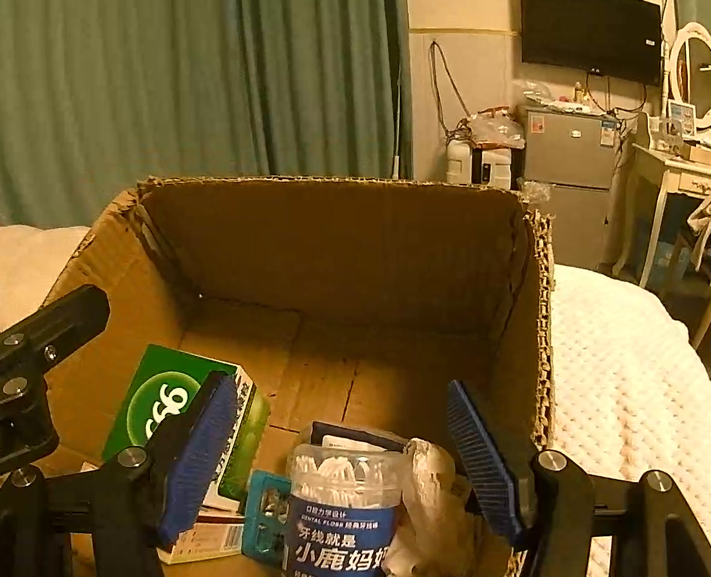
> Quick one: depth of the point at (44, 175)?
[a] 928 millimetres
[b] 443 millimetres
a
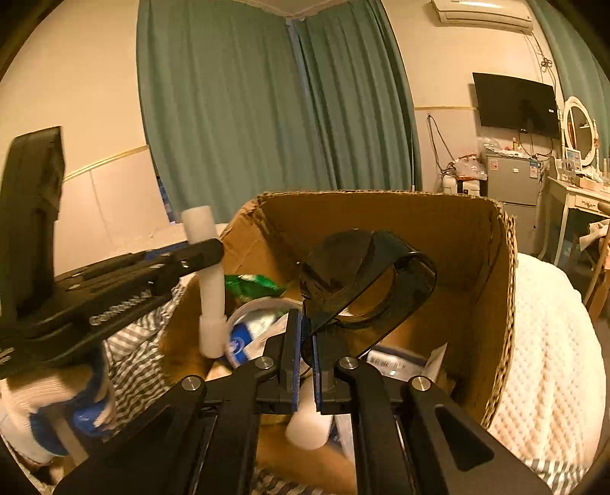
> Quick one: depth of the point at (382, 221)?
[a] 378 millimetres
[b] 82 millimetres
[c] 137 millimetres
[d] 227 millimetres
d
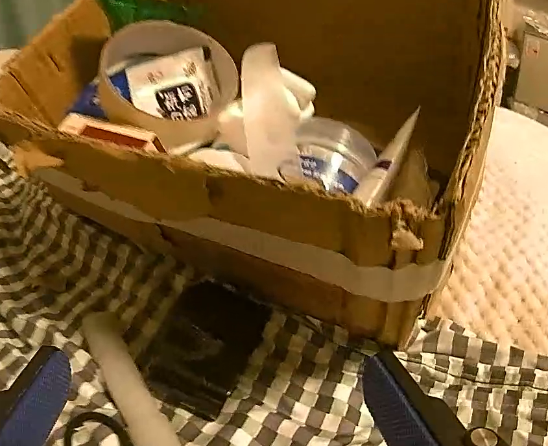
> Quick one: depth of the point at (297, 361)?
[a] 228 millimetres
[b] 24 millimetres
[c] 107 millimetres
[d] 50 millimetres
a
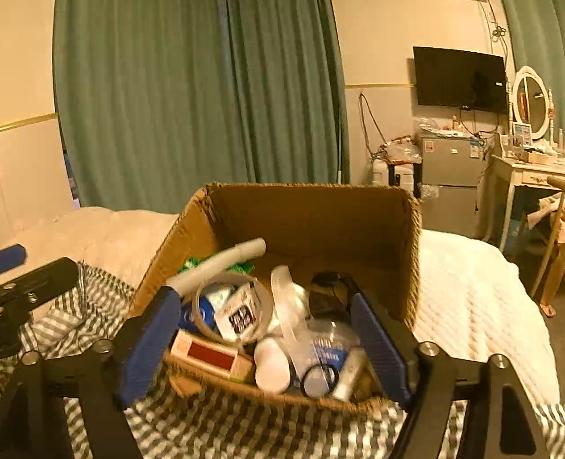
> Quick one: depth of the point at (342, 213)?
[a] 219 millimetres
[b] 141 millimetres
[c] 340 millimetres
c
